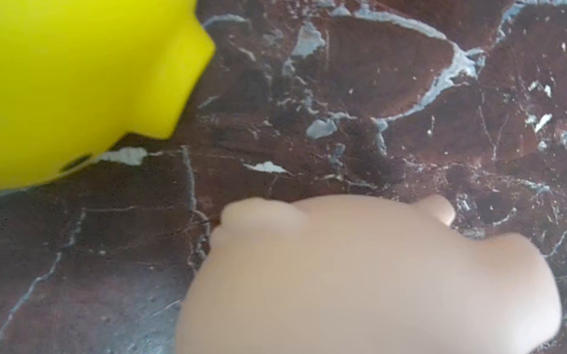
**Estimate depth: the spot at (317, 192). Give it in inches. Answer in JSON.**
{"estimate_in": 6.9}

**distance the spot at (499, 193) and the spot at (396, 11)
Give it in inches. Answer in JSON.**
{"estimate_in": 3.8}

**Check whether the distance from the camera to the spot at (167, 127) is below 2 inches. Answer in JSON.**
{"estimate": false}

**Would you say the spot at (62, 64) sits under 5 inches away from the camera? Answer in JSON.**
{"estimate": true}

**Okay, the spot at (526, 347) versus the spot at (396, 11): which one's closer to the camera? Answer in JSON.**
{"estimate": "spot at (526, 347)"}

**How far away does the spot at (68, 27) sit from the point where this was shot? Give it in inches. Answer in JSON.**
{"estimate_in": 3.1}

